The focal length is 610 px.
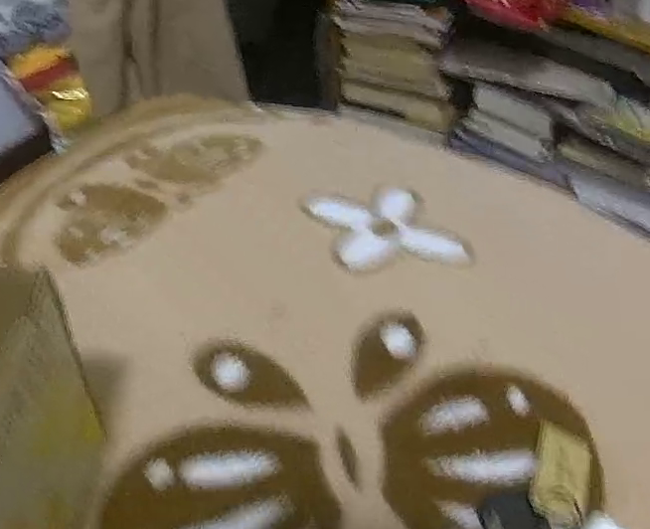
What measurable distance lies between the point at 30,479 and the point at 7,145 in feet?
3.951

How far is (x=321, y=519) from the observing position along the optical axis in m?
0.250

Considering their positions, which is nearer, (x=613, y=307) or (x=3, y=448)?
(x=3, y=448)

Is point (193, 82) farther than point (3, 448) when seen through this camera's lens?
Yes

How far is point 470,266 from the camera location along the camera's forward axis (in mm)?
376

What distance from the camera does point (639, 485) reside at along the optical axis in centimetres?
26.6

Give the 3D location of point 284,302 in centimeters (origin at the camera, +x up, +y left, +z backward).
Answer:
(-2.1, 2.2, -34.3)

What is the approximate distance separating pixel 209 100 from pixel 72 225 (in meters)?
0.235

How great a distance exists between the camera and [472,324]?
1.106 ft

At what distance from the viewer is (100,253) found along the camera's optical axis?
385mm

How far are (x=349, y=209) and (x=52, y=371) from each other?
250 mm

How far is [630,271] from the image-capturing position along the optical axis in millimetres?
393

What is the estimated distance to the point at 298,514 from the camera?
25.0cm

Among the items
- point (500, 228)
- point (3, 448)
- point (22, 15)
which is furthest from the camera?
point (22, 15)

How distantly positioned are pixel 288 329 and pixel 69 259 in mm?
165

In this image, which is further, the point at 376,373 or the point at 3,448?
the point at 376,373

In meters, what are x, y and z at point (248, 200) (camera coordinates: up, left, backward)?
(0.045, 0.052, -0.426)

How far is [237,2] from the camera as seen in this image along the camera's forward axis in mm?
1084

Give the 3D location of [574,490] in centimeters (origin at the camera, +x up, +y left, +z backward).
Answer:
(-9.7, -12.1, -25.6)

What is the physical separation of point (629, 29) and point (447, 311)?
80.7 centimetres

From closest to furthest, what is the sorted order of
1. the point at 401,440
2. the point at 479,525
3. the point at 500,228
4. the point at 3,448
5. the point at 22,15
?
the point at 3,448 → the point at 479,525 → the point at 401,440 → the point at 500,228 → the point at 22,15

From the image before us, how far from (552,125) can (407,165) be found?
67.4cm

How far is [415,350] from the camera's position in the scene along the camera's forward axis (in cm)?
32.0
